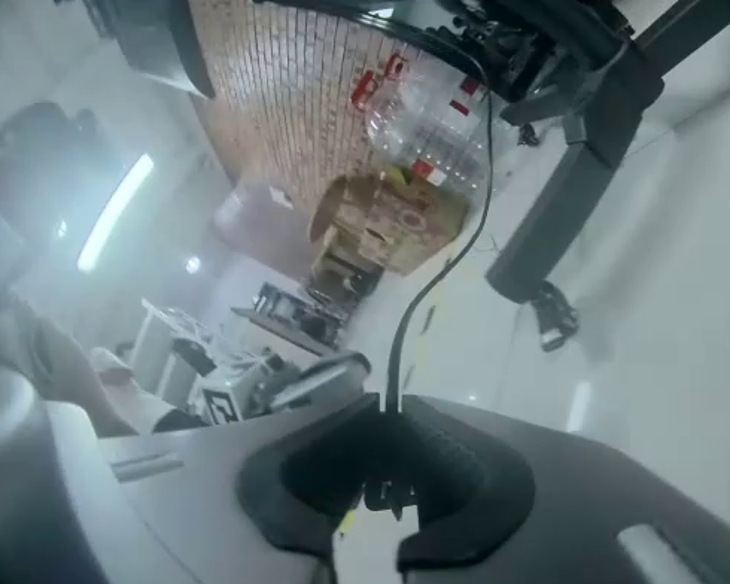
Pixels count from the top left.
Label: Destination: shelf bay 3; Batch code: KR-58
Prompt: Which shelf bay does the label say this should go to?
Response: Shelf bay 3

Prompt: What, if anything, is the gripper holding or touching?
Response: A thin black cable runs into the gap between its jaws.

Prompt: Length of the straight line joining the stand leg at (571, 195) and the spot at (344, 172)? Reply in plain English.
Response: Straight line: 71.3 in.

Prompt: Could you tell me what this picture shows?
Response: It is a tilted indoor view past a dark gripper, showing a cluttered room with a brick-patterned wall, clear plastic bottles, a cardboard box and a black stand on a pale floor.

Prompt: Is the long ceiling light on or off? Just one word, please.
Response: On

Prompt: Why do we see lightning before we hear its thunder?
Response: Light travels through air much faster than sound does.

